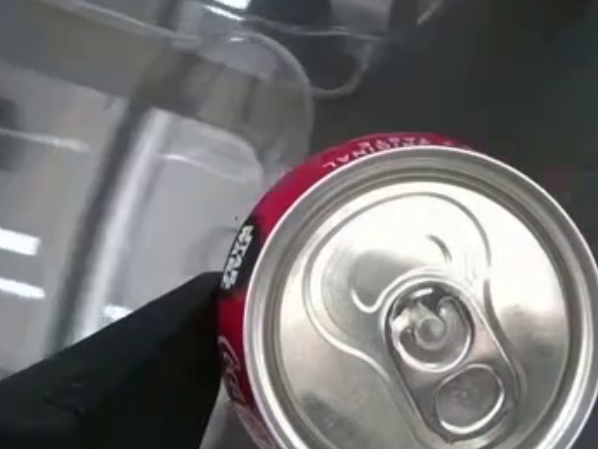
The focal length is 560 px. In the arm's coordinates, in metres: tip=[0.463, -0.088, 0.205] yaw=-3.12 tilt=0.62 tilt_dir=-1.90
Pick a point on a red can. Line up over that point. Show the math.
Red can: pixel (413, 318)
Where the gripper would land: (404, 303)
Gap right in the image ≈ -0.007 m
Gap up in the image ≈ -0.004 m
Image right, in the arm's axes = (cos(yaw), sin(yaw)) = (cos(-3.12), sin(-3.12)) = (-1.000, -0.022)
Image up, in the arm's axes = (-sin(yaw), cos(yaw)) = (0.022, -1.000)
Move = gap right × image right + gap up × image up = -0.007 × (-1.000, -0.022) + (-0.004) × (0.022, -1.000) = (0.007, 0.004) m
Target = tip + move = (0.463, -0.088) + (0.007, 0.004) = (0.470, -0.084) m
Distance to move = √(0.007² + 0.004²) = 0.008 m
Already lined up (within 0.02 m)? 0.008 < 0.02, so yes
